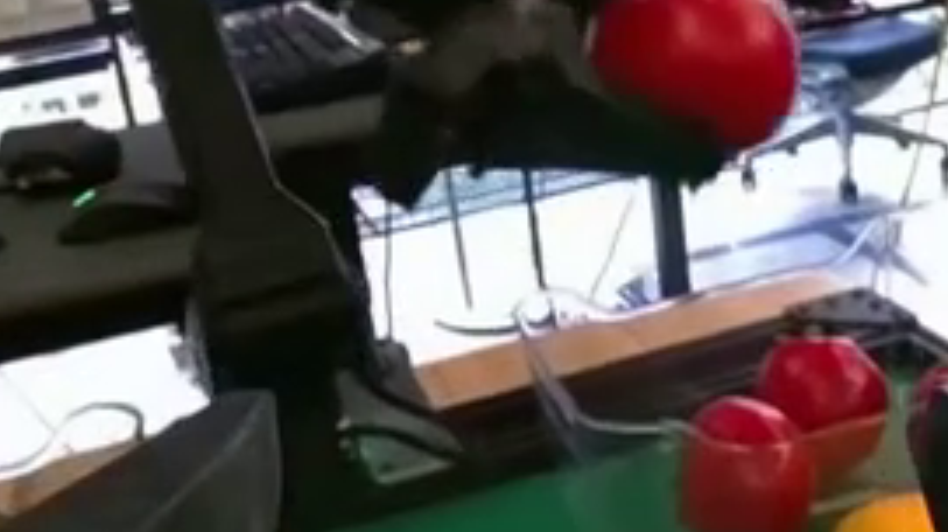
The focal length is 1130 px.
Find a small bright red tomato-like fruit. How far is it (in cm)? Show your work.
Location: (823, 383)
Edge pixels: (757, 385), (886, 385)
Span in pixels = 886 - 757 = 129 px
True span ≈ 6.3 cm
Distance from the camera = focal length × true span / span in pixels = 1130 × 6.3 / 129 = 55.2 cm
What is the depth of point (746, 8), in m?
0.34
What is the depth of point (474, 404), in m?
0.68
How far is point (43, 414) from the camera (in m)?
0.78
